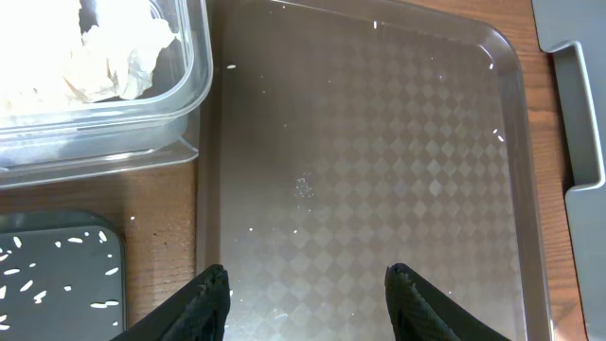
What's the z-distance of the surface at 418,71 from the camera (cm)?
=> 28.0cm
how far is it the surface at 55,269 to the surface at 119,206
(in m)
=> 0.047m
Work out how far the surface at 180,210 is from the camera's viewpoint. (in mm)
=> 200mm
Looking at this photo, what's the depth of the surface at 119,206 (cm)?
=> 18.9cm
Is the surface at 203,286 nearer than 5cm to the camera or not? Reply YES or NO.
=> NO
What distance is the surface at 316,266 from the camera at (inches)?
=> 8.8in
